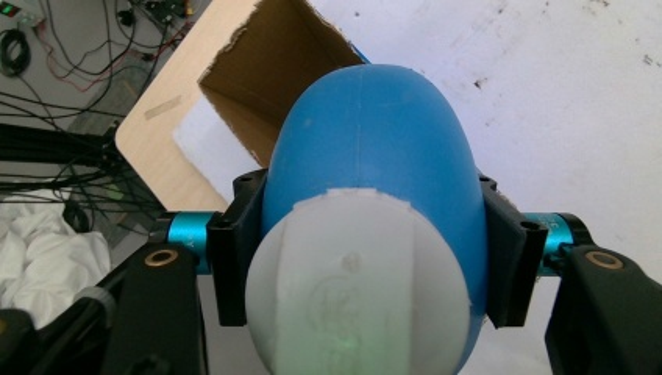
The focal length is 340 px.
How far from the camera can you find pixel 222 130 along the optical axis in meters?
0.434

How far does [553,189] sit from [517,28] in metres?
0.165

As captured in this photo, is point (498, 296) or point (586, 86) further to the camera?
point (586, 86)

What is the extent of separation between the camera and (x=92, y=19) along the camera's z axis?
137.0 cm

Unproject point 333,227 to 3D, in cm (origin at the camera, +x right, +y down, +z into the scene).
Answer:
(0.0, 0.8, 6.5)

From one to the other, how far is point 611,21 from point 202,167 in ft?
1.541

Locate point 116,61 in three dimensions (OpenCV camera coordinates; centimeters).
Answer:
(-84.7, -49.6, 132.5)

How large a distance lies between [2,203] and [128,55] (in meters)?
0.736

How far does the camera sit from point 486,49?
1.140 feet

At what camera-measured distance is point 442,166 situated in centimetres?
8.3

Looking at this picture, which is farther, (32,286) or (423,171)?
(32,286)

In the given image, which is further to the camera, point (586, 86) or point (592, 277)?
point (586, 86)

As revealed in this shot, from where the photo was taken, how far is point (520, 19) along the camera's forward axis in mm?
340

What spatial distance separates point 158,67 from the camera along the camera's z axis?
1.266 m

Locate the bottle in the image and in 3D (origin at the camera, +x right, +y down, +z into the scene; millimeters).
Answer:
(367, 147), at (9, -10, 81)

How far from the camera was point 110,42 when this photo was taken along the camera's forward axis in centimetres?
134.2

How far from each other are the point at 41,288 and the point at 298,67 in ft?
4.641

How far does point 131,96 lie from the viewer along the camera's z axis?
130.3 cm
